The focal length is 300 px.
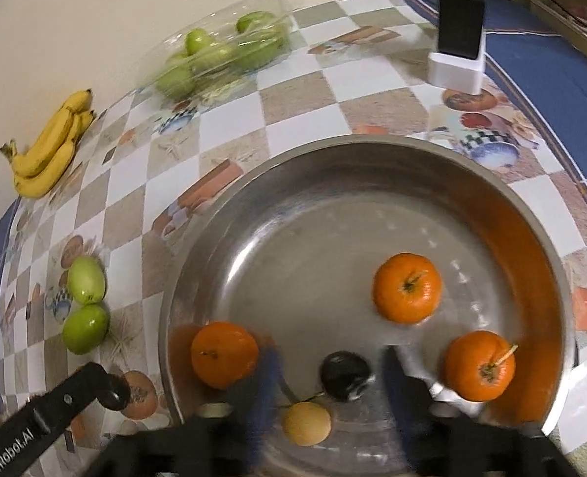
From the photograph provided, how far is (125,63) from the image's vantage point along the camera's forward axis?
378mm

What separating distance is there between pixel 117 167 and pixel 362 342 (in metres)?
0.334

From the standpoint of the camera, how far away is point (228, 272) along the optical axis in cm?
20.0

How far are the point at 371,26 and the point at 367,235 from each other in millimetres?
286

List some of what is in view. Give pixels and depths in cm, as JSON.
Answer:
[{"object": "stalk", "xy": [504, 357], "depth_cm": 10.7}, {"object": "bowl", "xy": [427, 155], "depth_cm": 16.6}, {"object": "small yellow fruit", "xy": [307, 423], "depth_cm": 13.5}]

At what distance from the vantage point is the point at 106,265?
259 mm

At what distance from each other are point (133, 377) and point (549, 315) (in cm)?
28.9

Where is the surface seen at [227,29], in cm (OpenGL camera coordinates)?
(-9.7, 28.9, -33.7)

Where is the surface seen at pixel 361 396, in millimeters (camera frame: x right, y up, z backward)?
(37, -88, -150)

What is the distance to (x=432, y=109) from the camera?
21.6 cm

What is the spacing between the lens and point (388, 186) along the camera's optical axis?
0.188m

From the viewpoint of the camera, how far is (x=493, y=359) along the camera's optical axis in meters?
0.108

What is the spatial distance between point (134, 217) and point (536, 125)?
14.77 inches

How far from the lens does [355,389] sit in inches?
5.38

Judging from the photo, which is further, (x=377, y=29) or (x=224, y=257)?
(x=377, y=29)

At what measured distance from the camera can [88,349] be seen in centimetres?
20.8

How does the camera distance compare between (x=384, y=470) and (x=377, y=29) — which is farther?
(x=377, y=29)

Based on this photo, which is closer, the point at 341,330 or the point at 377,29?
the point at 341,330
